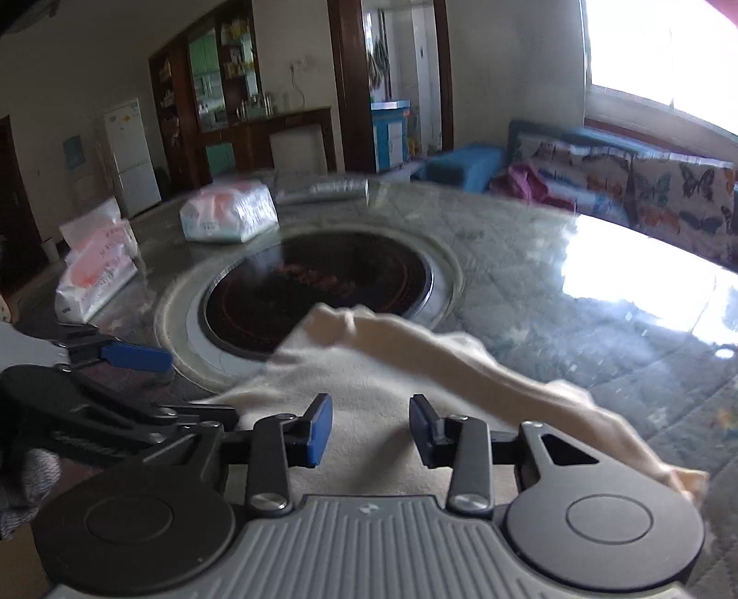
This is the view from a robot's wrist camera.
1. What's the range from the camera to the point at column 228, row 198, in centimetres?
40.7 cm
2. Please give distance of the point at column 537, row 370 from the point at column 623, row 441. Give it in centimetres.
8.9 cm
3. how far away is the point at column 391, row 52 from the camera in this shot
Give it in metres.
3.134 m
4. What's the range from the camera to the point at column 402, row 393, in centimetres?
18.2 cm
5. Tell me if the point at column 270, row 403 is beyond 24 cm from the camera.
nope
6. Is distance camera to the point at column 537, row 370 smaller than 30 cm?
yep
